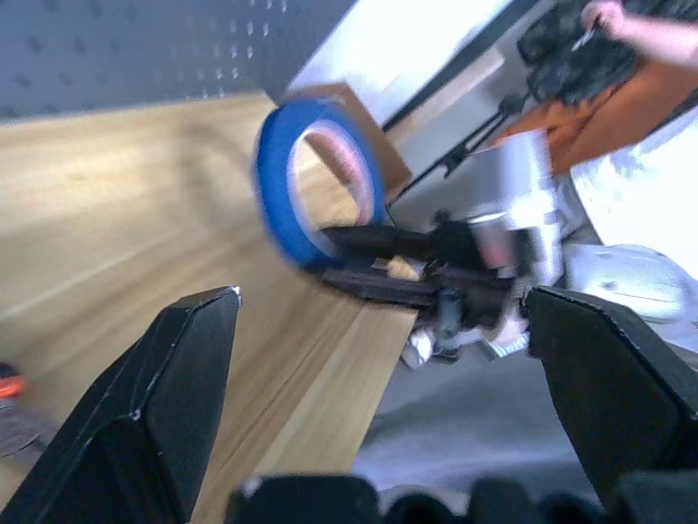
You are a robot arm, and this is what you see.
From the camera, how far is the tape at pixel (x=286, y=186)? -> 22.1 cm
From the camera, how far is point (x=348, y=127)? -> 27.9 cm
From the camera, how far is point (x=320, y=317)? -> 30.2 cm
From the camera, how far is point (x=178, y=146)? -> 29.1 cm
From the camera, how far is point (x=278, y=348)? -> 26.1 cm
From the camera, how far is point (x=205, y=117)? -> 32.9 cm
